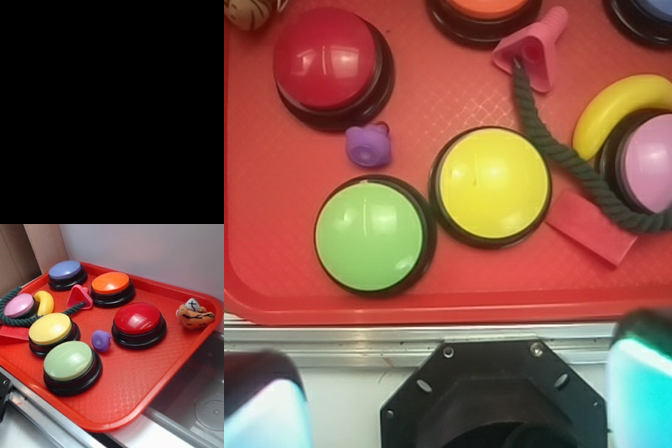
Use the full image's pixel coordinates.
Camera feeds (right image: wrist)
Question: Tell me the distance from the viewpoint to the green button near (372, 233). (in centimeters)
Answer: The depth is 25.4 cm.

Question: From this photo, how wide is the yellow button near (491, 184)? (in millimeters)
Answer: Best guess: 82 mm.

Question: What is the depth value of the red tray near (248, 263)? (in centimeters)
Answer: Around 28.8 cm.

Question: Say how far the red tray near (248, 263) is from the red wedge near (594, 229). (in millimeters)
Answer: Best guess: 252 mm.

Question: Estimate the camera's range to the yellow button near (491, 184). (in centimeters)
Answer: It's 25.7 cm away.

